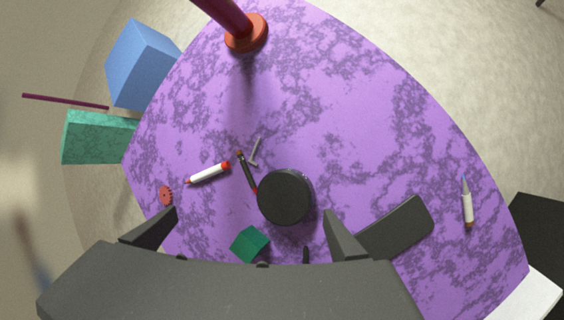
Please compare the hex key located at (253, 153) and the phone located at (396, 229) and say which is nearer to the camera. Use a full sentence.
The nearer to the camera, of the hex key located at (253, 153) and the phone located at (396, 229), is the phone.
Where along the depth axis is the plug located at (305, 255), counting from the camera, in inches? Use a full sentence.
From the viewpoint of this photo, the plug located at (305, 255) is 11.8in away.
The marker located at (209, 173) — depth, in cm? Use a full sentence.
Along the camera's viewing axis, the marker located at (209, 173) is 35.3cm out.
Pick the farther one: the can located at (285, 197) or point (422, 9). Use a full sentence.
Of the can located at (285, 197) and point (422, 9), the one sitting further away is point (422, 9).
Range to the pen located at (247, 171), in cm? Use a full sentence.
The pen located at (247, 171) is at a depth of 33.3cm.
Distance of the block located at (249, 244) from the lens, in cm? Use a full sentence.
The depth of the block located at (249, 244) is 29.6cm.
